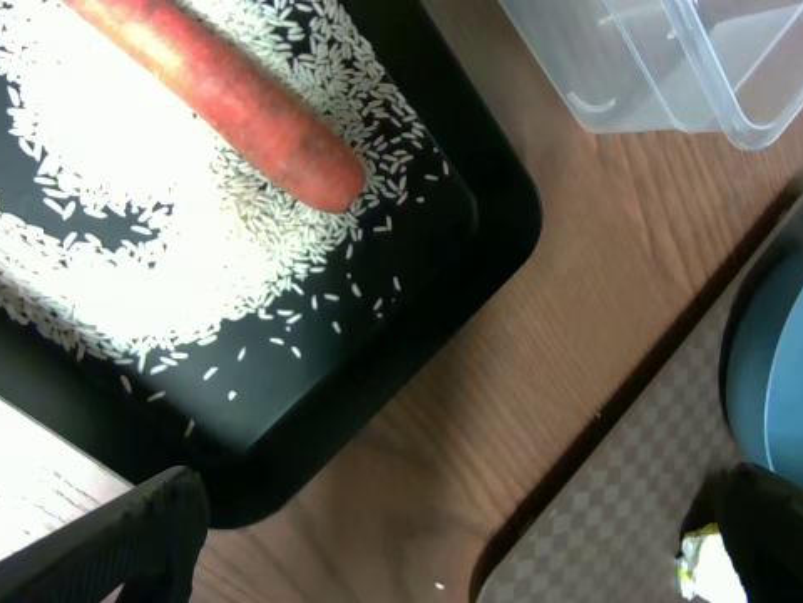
Q1. If one arm comes in from the left edge of the photo and another from the right, which arm is nearer to the carrot, left or right? Answer in JSON.
A1. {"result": "left"}

Q2. If the black tray at 261,444 were knocked straight sideways toward the farther of the photo's left and right edges, which edge would it head for, left or right? Answer in JSON.
A2. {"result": "right"}

Q3. If you ran np.fliplr on the photo, which side would the carrot appear on, right or left? Answer in JSON.
A3. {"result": "right"}

